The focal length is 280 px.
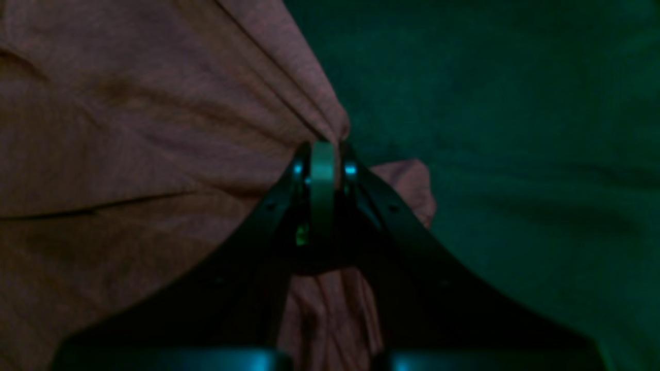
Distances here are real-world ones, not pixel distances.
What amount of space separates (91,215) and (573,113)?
0.248m

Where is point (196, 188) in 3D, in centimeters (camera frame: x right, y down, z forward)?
(-6.1, 0.1, 12.8)

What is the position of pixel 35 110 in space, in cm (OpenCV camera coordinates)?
(-13.0, -3.4, 12.3)

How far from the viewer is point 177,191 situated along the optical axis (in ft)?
0.416

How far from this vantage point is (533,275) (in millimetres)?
156

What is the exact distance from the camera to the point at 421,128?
0.145m

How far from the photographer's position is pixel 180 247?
127mm

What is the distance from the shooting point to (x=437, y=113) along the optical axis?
14.5cm

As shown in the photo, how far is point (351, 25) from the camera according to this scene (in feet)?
0.458

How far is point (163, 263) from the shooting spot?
12.7 centimetres

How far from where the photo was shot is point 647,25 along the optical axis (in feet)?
0.508

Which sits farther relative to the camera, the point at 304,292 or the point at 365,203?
the point at 304,292

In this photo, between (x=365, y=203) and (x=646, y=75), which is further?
(x=646, y=75)

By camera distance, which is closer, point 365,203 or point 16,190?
point 365,203

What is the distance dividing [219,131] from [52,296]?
105 millimetres

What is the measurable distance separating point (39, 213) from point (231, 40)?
0.375ft

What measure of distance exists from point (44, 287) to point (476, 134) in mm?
218

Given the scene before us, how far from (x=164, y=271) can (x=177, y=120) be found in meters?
0.069

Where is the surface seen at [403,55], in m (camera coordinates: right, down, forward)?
(0.037, -0.066, 0.142)

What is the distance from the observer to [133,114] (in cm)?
12.7

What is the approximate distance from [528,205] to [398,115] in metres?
0.087
